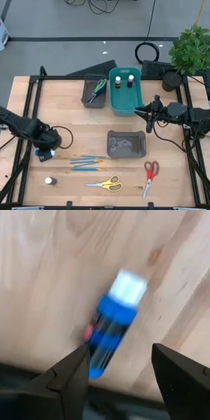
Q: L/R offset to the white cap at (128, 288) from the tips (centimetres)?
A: Right by 1.4 centimetres.
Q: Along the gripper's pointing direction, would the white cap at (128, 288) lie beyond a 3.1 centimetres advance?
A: Yes.
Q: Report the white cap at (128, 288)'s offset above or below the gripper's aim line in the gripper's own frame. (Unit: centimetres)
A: Up by 2.1 centimetres.
